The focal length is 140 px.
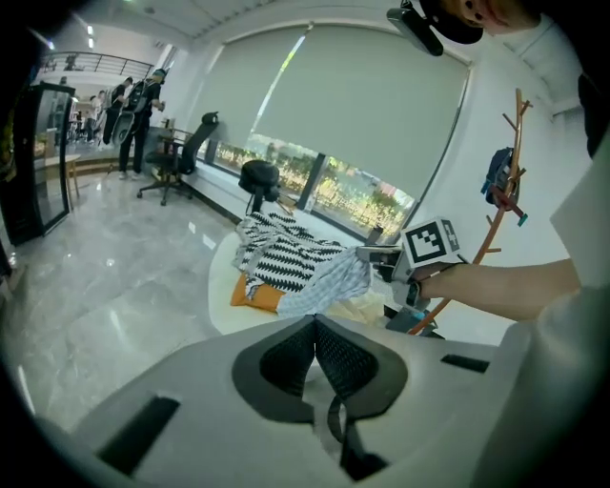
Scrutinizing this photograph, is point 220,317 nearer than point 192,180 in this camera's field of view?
Yes

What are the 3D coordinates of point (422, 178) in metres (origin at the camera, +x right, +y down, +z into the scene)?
(0.869, -0.506, 0.888)

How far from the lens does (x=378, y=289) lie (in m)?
1.054

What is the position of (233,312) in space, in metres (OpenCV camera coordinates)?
(-0.321, 0.285, 0.532)

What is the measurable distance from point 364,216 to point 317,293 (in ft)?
3.639

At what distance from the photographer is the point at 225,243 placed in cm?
70.7

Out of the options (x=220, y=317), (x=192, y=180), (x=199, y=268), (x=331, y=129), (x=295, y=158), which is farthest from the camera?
(x=192, y=180)

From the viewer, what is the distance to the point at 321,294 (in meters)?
0.314

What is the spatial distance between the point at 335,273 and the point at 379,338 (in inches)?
10.00

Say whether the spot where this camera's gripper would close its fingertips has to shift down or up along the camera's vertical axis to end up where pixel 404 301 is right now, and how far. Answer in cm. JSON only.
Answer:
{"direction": "down", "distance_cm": 5.4}

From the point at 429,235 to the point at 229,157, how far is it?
217.0 cm

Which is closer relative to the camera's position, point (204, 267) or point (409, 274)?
point (409, 274)

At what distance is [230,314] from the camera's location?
51.9 centimetres

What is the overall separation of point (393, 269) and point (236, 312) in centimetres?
59.6

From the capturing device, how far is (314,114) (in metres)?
1.005

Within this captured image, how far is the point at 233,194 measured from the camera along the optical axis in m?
1.283

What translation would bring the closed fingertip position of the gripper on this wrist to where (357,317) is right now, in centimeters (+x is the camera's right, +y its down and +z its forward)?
(15.1, 19.1, 32.5)

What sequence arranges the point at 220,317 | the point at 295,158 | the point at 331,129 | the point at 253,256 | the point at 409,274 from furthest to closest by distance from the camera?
1. the point at 295,158
2. the point at 331,129
3. the point at 253,256
4. the point at 220,317
5. the point at 409,274

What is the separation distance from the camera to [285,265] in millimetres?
658

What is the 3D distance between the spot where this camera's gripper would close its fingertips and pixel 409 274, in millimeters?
182

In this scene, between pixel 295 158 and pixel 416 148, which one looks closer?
pixel 416 148

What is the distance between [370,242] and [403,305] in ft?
3.369

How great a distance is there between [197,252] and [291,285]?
29.97 inches

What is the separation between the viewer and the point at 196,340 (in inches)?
17.61

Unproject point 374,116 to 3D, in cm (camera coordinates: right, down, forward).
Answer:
(50.7, -100.7, 86.1)

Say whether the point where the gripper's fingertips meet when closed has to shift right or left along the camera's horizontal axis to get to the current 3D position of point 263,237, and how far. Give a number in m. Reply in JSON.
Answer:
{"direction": "left", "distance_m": 0.250}

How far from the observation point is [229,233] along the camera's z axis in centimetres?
121.2
